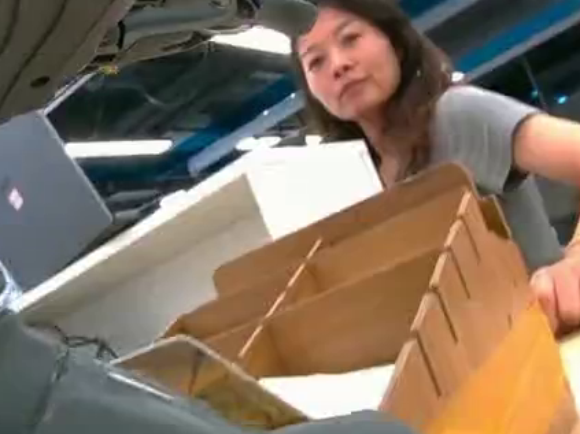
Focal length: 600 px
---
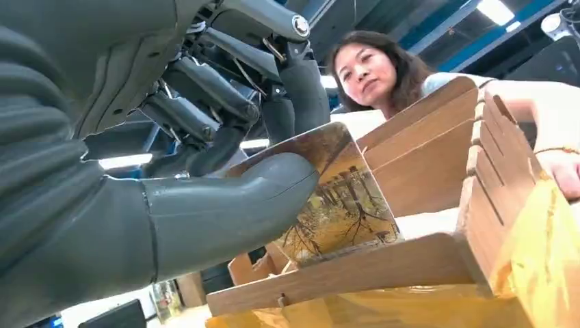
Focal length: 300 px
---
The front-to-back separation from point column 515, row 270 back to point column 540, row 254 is 2 cm.
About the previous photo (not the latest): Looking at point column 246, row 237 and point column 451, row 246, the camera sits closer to point column 451, row 246.
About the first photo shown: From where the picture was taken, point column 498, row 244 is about 25 cm away.
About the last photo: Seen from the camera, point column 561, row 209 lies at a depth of 16 cm.
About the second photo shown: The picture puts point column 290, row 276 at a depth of 14 cm.
